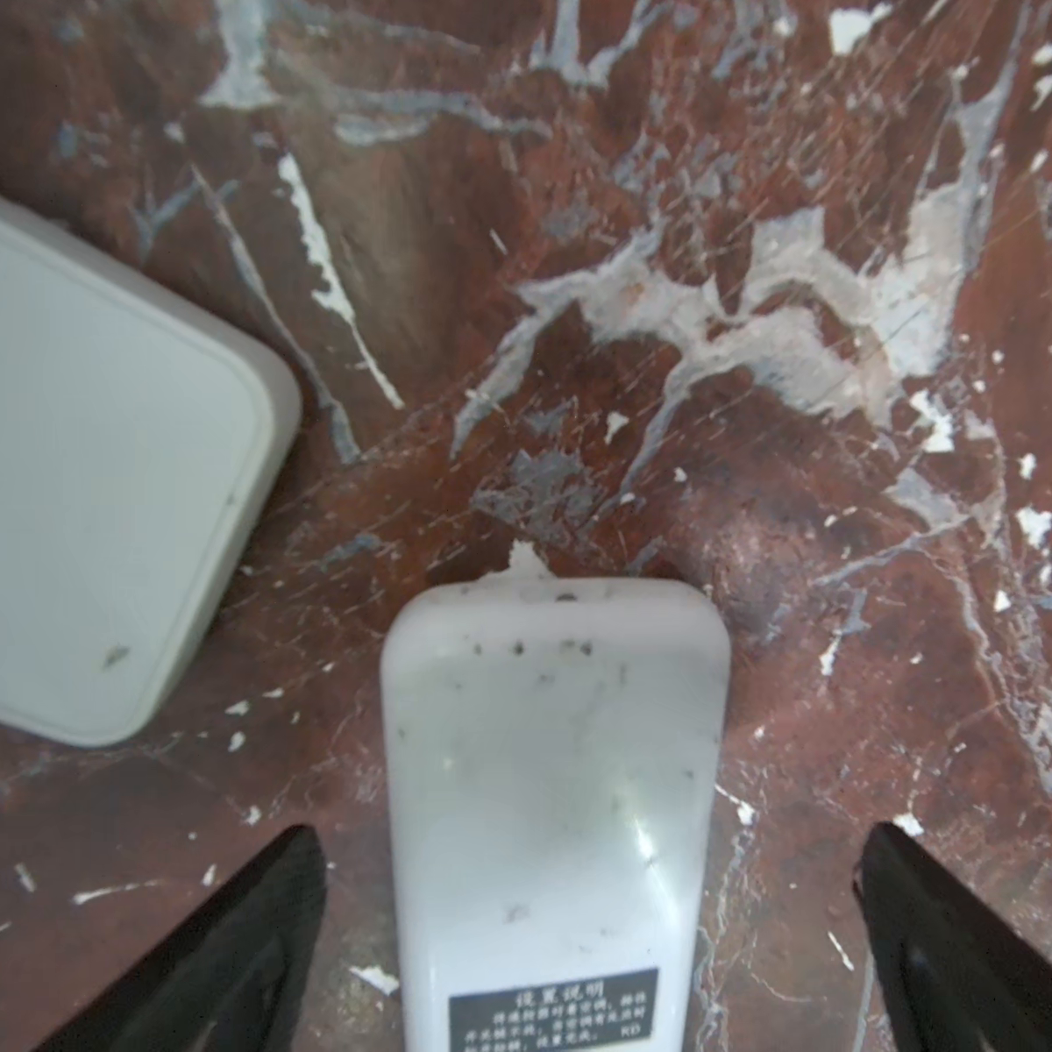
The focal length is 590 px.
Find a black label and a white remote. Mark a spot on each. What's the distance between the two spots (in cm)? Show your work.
Black label: at (555, 1006), depth ≈ 10.5 cm
White remote: at (550, 774), depth ≈ 9.1 cm
Difference in the image plane ≈ 4.4 cm
Depth difference = 10.5 − 9.1 = 1.4 cm
Distance = √(difference in the image plane² + depth difference²) = √(4.4² + 1.4²) = 4.6 cm
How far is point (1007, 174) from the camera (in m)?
0.093
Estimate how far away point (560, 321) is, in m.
0.088
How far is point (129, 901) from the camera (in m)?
0.105
